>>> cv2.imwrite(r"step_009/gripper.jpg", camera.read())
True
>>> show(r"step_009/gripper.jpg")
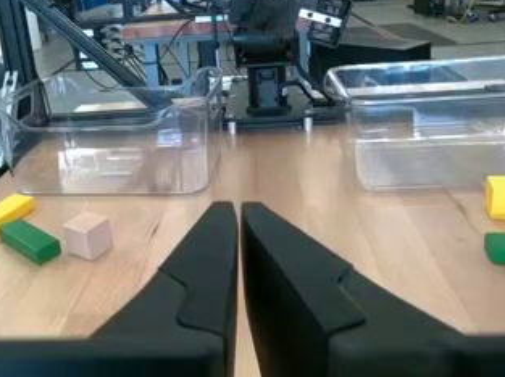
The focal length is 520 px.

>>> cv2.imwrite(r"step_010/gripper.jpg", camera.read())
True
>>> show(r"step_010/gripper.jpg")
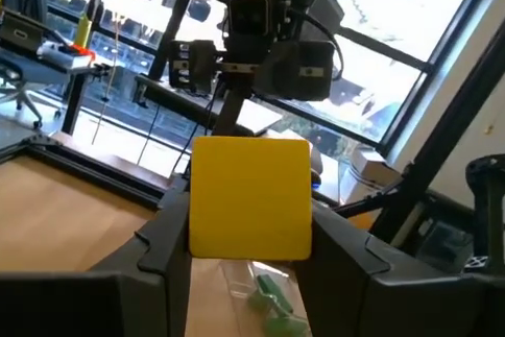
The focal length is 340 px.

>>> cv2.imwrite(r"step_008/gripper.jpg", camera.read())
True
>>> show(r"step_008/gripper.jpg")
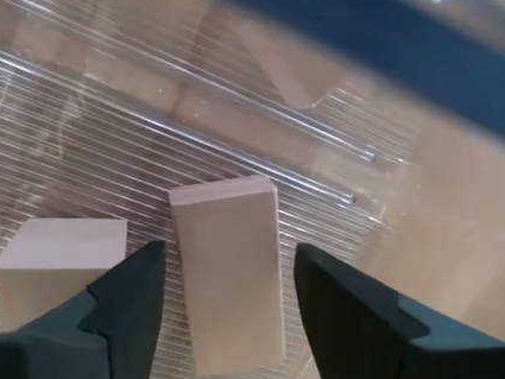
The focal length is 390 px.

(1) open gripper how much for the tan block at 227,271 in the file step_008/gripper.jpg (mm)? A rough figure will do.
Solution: Something like 28mm.
